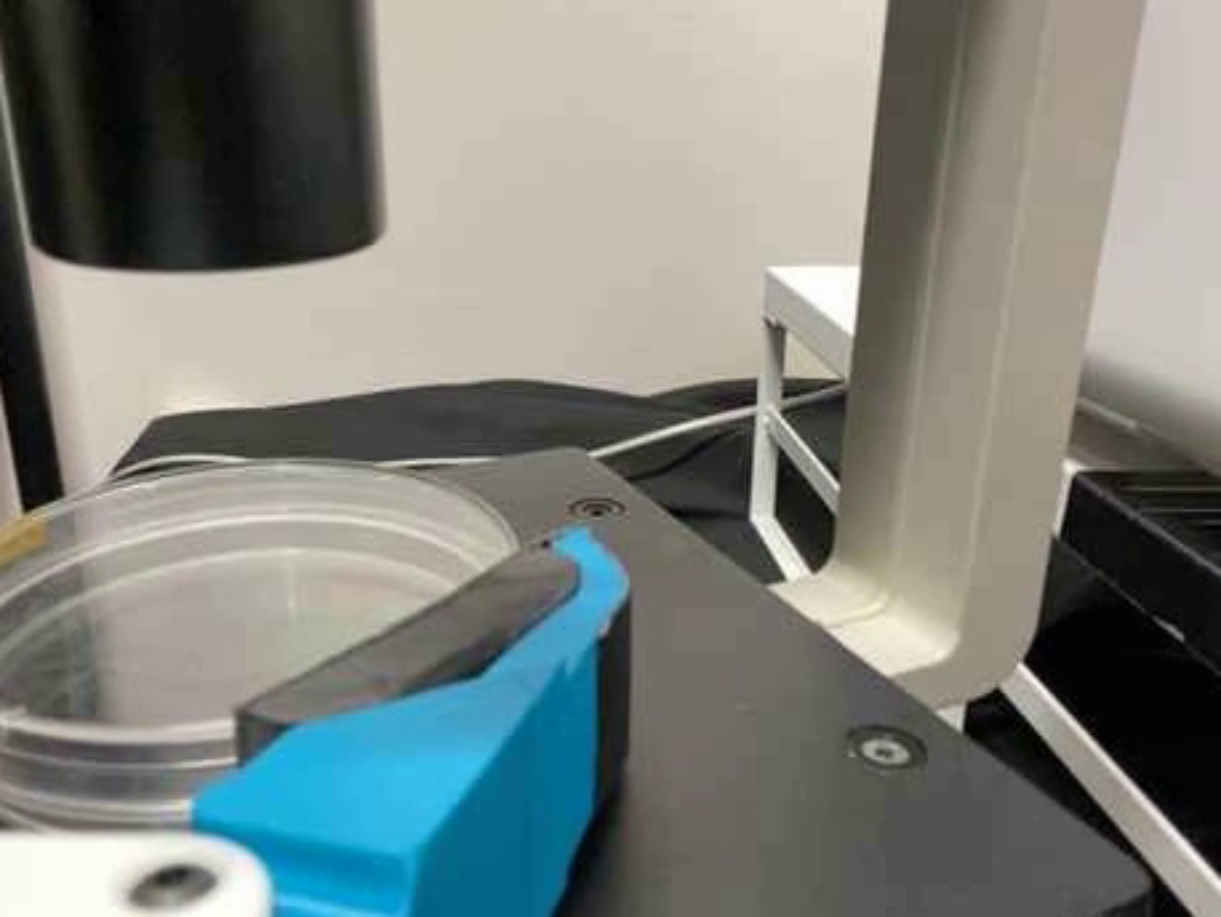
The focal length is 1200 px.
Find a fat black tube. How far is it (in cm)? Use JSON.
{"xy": [185, 59], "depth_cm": 13.6}
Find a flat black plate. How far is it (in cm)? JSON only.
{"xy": [801, 862], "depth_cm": 16.8}
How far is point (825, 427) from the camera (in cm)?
55.3
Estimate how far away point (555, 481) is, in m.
0.289
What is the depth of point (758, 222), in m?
0.904
